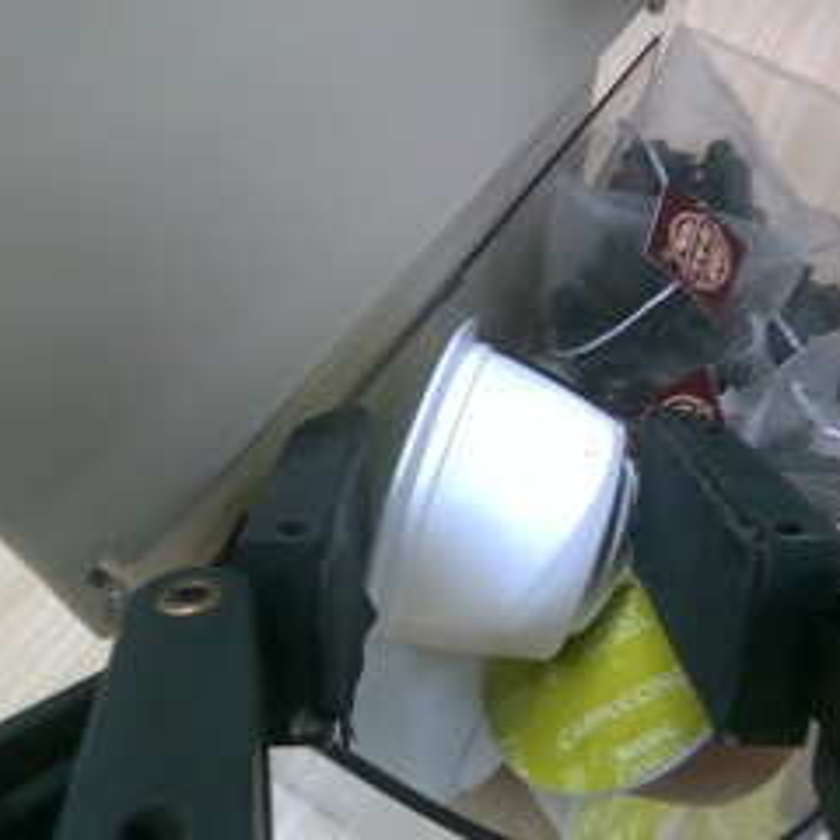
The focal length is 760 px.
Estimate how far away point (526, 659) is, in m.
0.105
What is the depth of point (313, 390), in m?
0.088
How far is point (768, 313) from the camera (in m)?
0.150
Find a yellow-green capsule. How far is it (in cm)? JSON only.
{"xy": [589, 712], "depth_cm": 10.0}
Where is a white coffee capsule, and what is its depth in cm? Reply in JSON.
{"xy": [502, 516], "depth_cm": 9.4}
